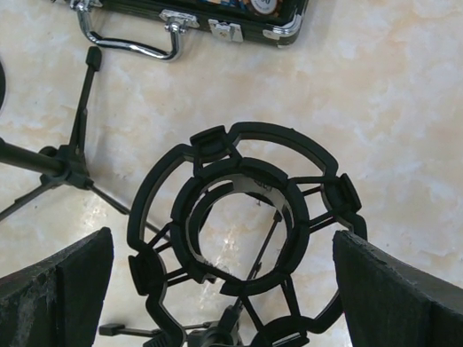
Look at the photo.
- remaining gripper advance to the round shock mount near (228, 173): 31 mm
